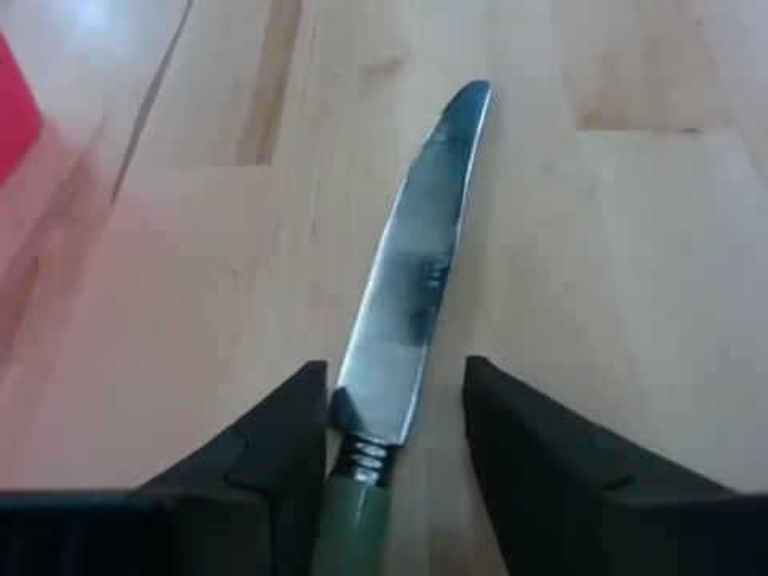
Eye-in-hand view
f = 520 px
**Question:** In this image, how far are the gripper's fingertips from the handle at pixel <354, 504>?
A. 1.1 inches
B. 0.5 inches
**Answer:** A

